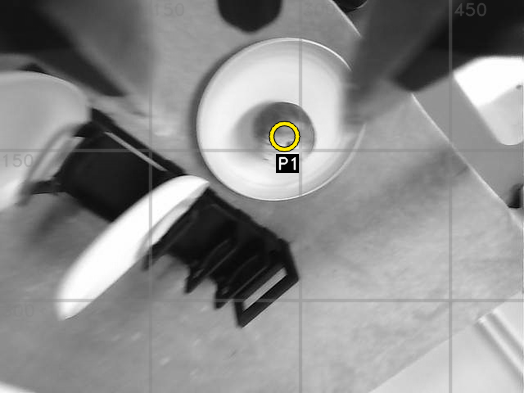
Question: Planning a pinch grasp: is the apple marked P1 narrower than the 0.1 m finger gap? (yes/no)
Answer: Yes.

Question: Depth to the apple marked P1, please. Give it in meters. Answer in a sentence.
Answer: That's 0.394 m.

